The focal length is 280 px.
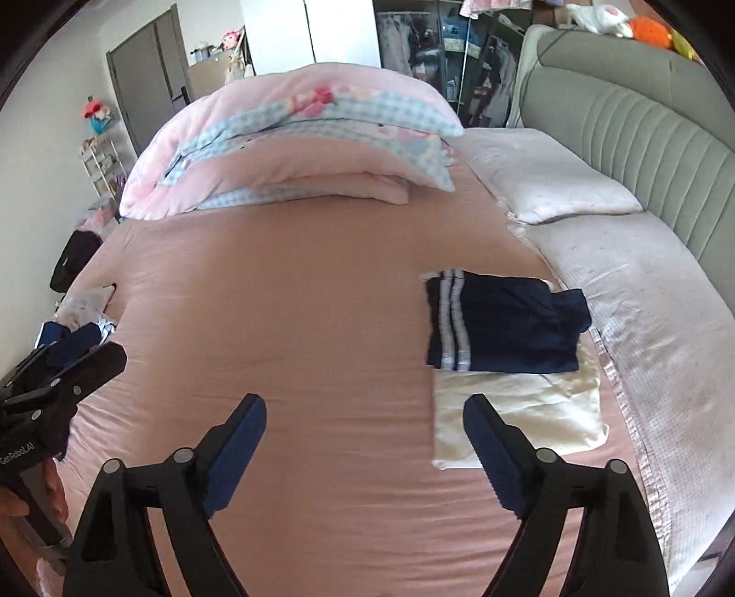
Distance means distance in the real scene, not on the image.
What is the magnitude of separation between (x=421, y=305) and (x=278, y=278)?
24.6cm

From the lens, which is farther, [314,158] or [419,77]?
[419,77]

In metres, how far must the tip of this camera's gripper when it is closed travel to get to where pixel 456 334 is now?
0.195

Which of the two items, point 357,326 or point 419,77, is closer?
point 357,326

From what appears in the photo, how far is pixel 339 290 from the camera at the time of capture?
1.437ft

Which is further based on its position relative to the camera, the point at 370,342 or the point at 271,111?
the point at 271,111

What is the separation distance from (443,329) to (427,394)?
0.078 metres

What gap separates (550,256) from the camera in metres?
0.426

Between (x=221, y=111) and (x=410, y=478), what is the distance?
80.4 centimetres

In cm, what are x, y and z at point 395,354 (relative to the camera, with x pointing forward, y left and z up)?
(35.6, -3.4, -4.8)

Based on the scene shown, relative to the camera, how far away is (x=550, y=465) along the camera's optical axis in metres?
0.061

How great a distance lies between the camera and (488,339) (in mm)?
289

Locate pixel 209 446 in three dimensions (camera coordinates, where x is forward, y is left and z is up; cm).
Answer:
(7.4, 5.1, -4.2)

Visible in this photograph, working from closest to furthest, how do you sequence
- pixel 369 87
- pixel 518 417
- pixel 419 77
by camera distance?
pixel 518 417 → pixel 369 87 → pixel 419 77

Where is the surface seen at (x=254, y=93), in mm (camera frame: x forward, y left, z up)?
(468, 264, 516)

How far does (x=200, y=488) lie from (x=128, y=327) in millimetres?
597

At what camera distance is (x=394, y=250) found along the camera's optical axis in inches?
19.18

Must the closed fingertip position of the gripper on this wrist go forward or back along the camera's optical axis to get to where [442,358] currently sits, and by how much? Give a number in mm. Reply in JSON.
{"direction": "forward", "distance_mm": 159}

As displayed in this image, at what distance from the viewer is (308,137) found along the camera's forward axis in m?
0.508

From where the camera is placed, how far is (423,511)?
23.4 centimetres

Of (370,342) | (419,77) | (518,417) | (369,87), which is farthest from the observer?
(419,77)

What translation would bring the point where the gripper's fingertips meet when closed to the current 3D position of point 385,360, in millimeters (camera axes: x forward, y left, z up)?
(223, -20, -19)

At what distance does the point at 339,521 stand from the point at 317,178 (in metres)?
0.635

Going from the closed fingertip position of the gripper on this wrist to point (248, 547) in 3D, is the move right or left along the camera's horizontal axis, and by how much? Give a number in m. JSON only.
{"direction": "left", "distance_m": 0.132}

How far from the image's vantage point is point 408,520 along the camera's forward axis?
0.230m

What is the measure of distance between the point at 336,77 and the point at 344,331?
1.778 ft

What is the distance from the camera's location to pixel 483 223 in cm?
52.3
